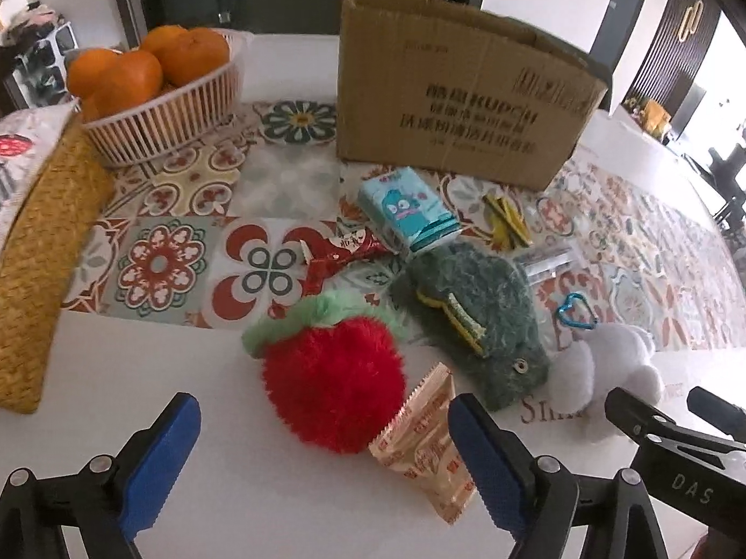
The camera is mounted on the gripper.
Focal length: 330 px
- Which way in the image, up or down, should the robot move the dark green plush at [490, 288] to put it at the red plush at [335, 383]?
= down
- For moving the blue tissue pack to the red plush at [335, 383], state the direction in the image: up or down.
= down
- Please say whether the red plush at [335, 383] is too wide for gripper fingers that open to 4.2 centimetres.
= Yep.
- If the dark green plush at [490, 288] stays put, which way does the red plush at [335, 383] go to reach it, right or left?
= right
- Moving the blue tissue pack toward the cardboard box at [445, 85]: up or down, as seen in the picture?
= up
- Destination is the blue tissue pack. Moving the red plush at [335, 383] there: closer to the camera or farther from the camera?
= farther
